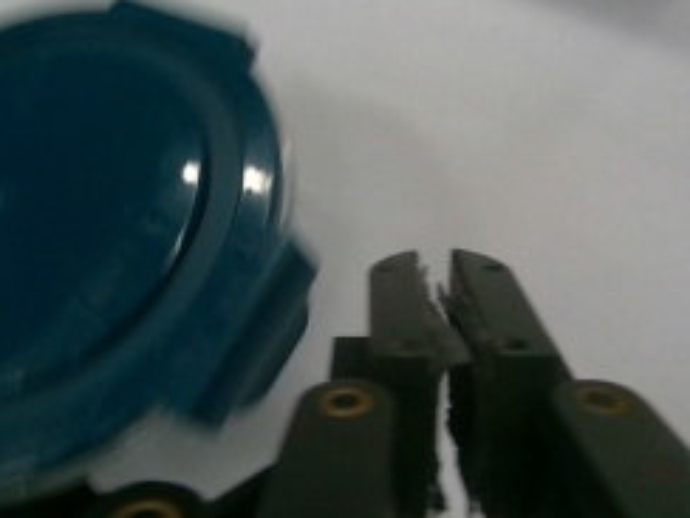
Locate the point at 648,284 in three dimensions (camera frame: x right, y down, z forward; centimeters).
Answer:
(10.0, 0.8, 19.5)

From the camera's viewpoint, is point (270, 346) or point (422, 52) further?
point (422, 52)

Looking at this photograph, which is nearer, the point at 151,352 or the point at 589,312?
the point at 151,352

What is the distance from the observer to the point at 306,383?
0.21 m

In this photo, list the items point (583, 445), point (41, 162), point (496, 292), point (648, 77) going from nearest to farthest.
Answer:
1. point (583, 445)
2. point (496, 292)
3. point (41, 162)
4. point (648, 77)

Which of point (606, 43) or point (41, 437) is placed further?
point (606, 43)

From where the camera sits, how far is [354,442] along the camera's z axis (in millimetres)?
64

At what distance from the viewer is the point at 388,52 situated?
261mm

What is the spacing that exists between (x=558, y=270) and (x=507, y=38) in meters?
0.11

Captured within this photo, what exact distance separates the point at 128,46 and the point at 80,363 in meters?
0.10

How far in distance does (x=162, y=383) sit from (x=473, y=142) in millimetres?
148

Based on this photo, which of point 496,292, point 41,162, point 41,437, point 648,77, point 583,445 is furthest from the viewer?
point 648,77

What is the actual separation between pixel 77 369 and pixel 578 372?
0.14 metres

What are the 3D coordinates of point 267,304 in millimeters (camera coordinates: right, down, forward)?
(-18, 11, 149)

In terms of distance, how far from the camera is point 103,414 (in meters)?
0.14

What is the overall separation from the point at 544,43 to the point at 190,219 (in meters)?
0.17

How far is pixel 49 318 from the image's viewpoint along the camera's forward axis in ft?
0.50

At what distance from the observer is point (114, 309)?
0.15 m

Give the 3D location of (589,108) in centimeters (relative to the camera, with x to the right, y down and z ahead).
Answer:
(9.3, -5.7, 22.8)

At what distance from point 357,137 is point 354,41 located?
52mm

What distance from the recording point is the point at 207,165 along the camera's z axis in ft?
0.53

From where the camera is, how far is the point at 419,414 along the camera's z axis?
3.07 inches

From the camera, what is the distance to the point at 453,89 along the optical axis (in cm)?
24.5
